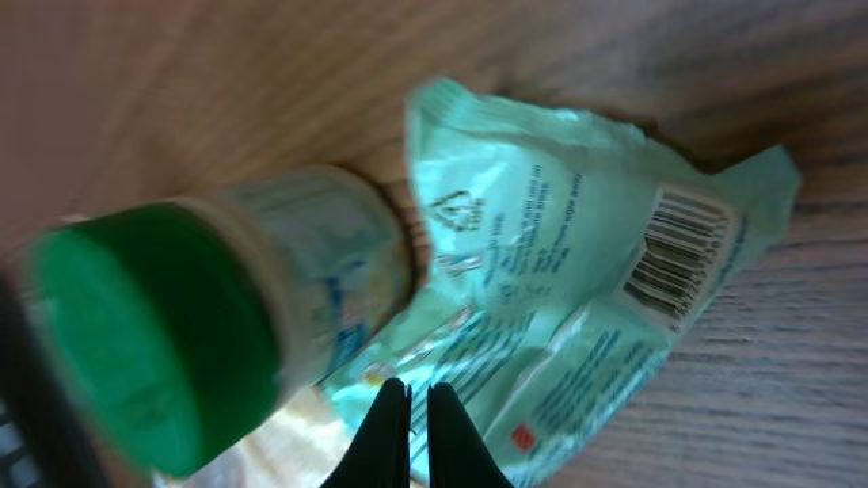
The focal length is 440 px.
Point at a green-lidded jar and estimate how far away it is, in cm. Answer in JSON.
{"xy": [214, 293], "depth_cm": 9.4}
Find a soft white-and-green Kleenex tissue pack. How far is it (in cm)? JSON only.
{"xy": [592, 237], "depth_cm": 9.1}
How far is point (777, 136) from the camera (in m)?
0.09
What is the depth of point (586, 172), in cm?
8.6
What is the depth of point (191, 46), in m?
0.18
